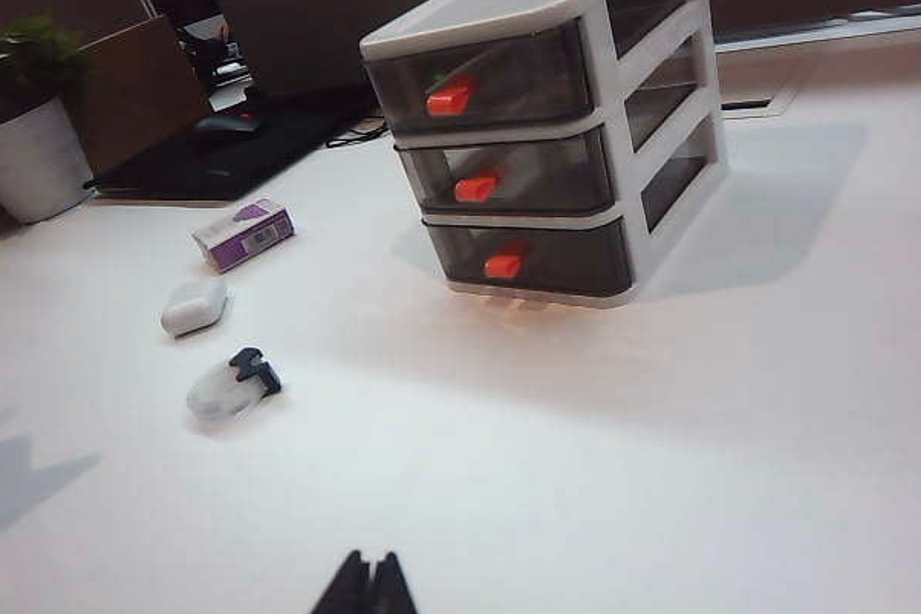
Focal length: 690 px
- fingertip distance (the drawer at (572, 262)): 30.1 centimetres
